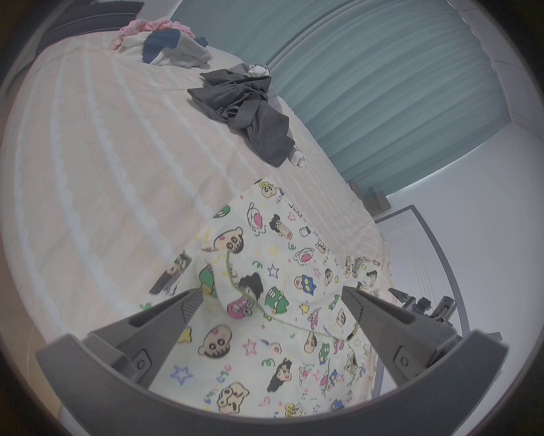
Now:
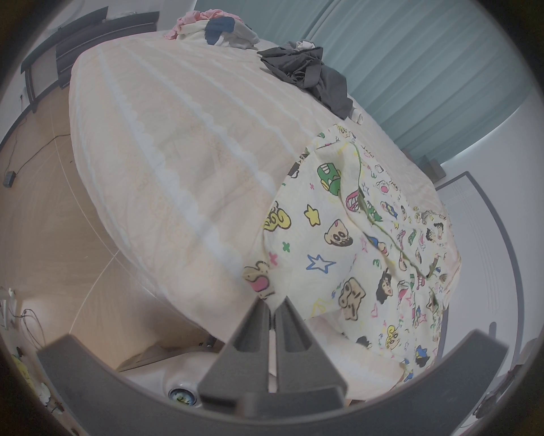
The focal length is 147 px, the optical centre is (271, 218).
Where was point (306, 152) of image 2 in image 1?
[184, 257]
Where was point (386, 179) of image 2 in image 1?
[311, 244]
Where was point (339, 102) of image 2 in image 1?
[274, 147]
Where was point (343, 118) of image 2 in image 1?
[277, 165]
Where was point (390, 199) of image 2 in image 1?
[311, 268]
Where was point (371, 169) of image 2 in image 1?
[292, 236]
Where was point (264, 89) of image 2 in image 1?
[168, 142]
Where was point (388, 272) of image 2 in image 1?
[287, 360]
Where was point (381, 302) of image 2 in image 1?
[274, 391]
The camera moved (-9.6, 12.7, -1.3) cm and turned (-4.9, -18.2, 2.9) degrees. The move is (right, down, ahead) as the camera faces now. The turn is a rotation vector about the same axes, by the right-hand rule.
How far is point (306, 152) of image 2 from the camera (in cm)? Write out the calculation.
Match in image 1: (184, 257)
Lens distortion: too large to triangulate
Depth: about 19.4 cm
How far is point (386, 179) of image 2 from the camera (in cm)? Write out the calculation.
Match in image 1: (311, 244)
Lens distortion: too large to triangulate
Depth: about 31.1 cm
